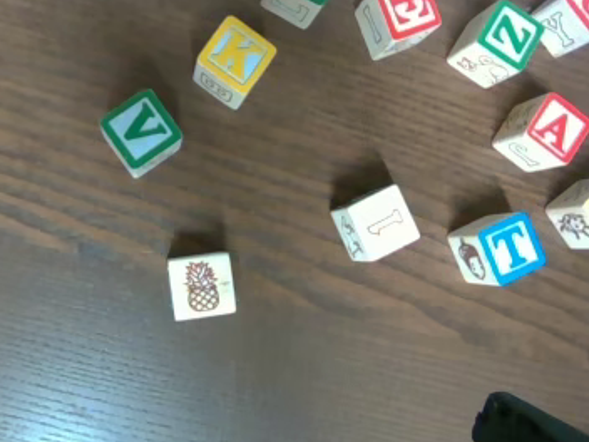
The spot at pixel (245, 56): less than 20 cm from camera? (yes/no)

no

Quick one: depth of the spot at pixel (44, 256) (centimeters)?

26.8

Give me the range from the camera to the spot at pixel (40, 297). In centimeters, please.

26.6

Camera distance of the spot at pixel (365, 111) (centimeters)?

31.9

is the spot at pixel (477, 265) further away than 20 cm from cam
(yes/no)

yes

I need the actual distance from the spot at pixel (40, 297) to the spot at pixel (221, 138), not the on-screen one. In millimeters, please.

129

